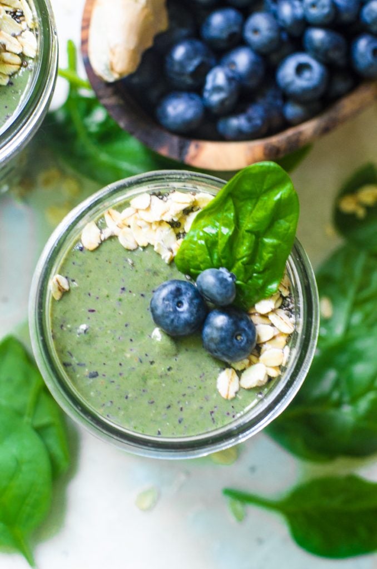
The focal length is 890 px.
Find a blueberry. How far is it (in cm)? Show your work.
Location: (178, 308)
Opposite edges: (159, 285), (195, 329)
Span in pixels = sqrt((195 - 159)**2 + (329 - 285)**2) = 57 px
True span ~ 1.6 cm
Depth = focal length * true span / span in pixels = 890 * 1.6 / 57 = 25.0 cm
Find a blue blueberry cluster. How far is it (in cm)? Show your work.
Location: (195, 314)
Opposite edges: (159, 287), (254, 342)
Span in pixels = sqrt((254 - 159)**2 + (342 - 287)**2) = 110 px
True span ~ 3.2 cm
Depth = focal length * true span / span in pixels = 890 * 3.2 / 110 = 25.9 cm
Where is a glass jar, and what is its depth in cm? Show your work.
Location: (84, 405)
Opposite edges: (47, 245), (282, 409)
Span in pixels = sqrt((282 - 47)**2 + (409 - 245)**2) = 287 px
True span ~ 8.8 cm
Depth = focal length * true span / span in pixels = 890 * 8.8 / 287 = 27.3 cm
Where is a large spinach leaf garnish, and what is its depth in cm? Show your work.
Location: (245, 231)
Opposite edges: (236, 302), (279, 166)
Span in pixels = sqrt((279 - 236)**2 + (302 - 166)**2) = 143 px
True span ~ 4.1 cm
Depth = focal length * true span / span in pixels = 890 * 4.1 / 143 = 25.5 cm
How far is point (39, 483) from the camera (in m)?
0.307
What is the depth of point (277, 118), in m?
0.313
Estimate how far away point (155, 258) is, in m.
0.271
